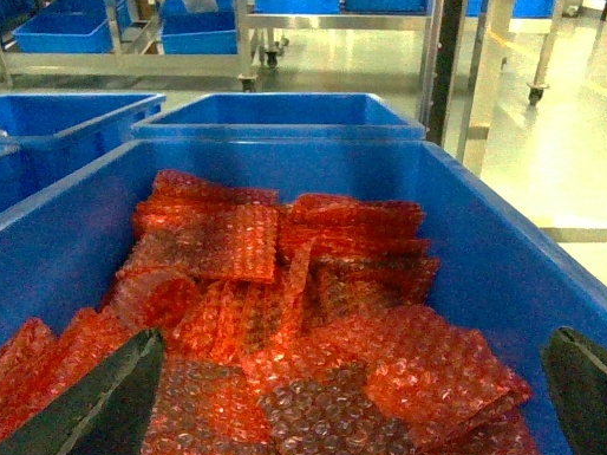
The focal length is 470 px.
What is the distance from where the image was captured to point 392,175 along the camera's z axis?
1.833 feet

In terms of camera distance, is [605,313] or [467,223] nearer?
[605,313]

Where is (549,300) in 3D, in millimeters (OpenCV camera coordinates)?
(130, 39, 249)

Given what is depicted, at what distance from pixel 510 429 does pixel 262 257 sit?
23.6cm

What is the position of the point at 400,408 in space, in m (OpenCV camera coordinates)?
(0.053, 0.098, 0.256)

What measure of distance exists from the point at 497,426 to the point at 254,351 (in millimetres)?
156

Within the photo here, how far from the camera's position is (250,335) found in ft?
1.12

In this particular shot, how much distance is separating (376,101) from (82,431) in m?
0.85

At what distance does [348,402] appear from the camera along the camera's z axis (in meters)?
0.26

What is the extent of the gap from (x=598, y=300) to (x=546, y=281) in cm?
3.9

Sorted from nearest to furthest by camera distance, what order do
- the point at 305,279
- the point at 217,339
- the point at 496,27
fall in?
the point at 217,339 < the point at 305,279 < the point at 496,27

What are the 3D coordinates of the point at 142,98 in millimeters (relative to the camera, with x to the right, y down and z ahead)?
(-324, -259, 959)

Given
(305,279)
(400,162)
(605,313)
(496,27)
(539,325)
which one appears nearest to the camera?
(605,313)

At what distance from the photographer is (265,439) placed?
0.794 feet

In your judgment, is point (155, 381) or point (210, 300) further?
point (210, 300)

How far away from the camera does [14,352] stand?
277 mm

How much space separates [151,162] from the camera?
0.55 m

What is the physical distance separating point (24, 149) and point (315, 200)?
34.0 cm

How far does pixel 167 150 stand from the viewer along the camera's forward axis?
0.54 meters

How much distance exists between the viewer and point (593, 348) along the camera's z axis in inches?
3.59

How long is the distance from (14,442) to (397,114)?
0.67 meters

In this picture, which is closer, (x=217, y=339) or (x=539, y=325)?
(x=539, y=325)

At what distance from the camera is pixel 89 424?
0.07 metres
